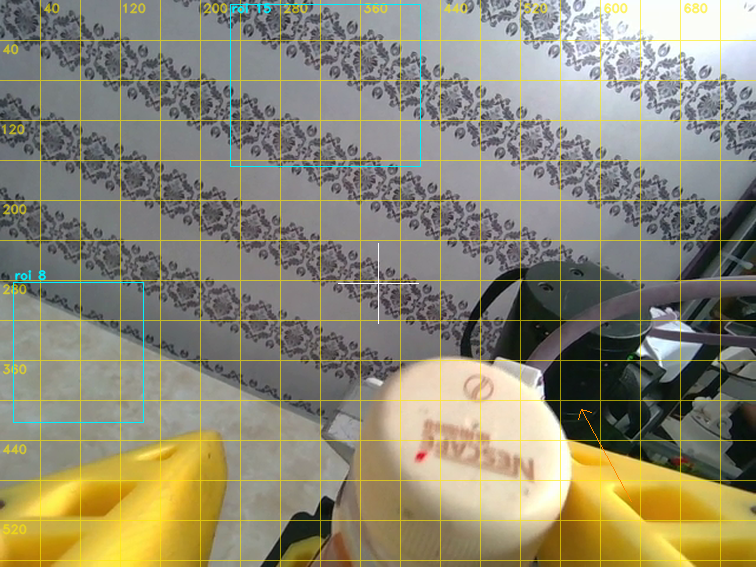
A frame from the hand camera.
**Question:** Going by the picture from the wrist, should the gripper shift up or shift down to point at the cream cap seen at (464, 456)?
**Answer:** Per the wrist feed, pointing the jaws at the cream cap seen at (464, 456) needs a move up.

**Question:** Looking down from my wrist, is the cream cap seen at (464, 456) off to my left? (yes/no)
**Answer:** no

